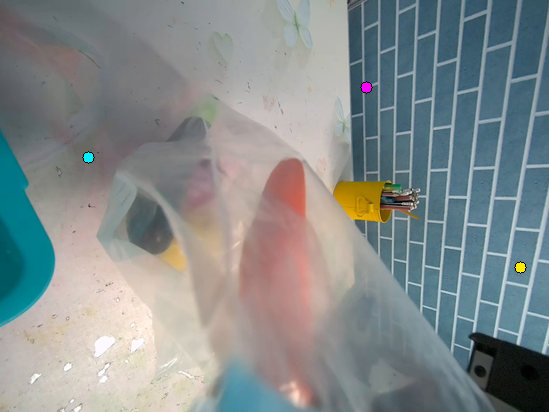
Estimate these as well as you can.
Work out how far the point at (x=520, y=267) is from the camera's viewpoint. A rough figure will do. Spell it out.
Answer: Fifty-two centimetres.
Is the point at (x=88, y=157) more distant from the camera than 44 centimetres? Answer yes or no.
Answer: No.
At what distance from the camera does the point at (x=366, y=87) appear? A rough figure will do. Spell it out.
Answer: Sixty-six centimetres.
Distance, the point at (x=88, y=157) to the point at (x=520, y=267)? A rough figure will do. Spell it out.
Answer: Eighty-two centimetres.
